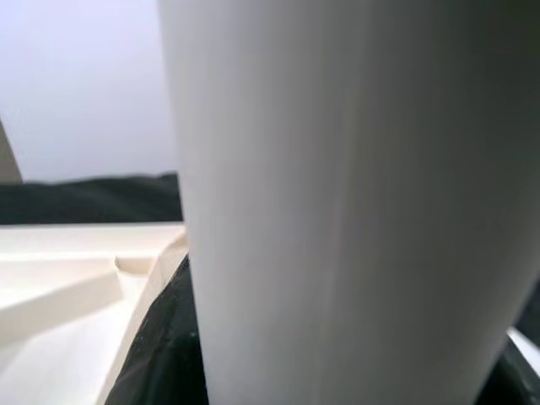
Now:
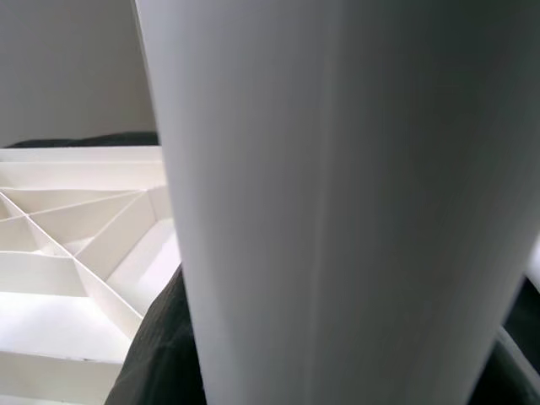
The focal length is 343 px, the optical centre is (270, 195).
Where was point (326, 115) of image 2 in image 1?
out of view
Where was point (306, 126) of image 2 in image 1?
out of view
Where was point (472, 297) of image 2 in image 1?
out of view
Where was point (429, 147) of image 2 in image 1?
out of view
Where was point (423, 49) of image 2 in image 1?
out of view
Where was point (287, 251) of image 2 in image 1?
out of view
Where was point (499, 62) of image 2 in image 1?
out of view
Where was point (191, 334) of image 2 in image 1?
on the gripper
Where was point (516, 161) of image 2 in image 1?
out of view
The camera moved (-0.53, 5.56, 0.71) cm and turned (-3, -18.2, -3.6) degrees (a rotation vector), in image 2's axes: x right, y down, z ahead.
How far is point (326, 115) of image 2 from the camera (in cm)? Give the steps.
Match in image 1: out of view, so can't triangulate
Depth by eye ≈ 4.5 cm
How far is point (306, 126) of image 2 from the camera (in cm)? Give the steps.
Match in image 1: out of view, so can't triangulate
Depth by eye ≈ 4.6 cm
